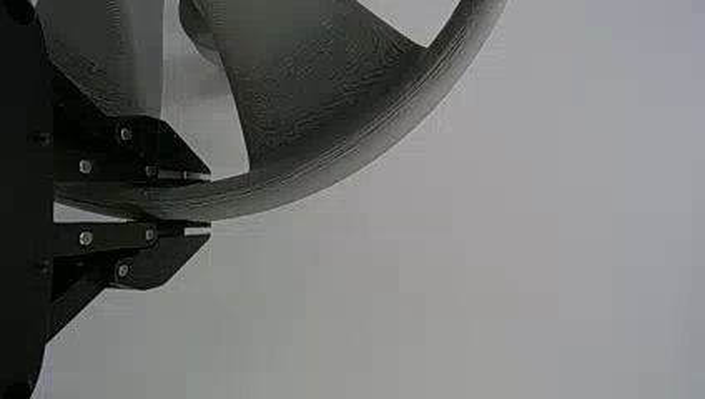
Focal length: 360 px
The camera's distance to point (660, 243) comes out to 29.6 centimeters.
The 3D distance between point (223, 326) and point (25, 100) comes to 23.9 centimeters.
Point (316, 295) lies at roughly 28.4 centimeters from the camera.
Point (25, 100) is at a depth of 7.2 centimeters.
Point (87, 32) has a depth from the camera of 14.5 centimeters.
The z-distance from the camera to point (133, 177) is 11.5 centimeters.
In this image, the depth of point (504, 353) is roughly 27.9 centimeters.
In camera coordinates, point (223, 326) has a depth of 27.8 centimeters.
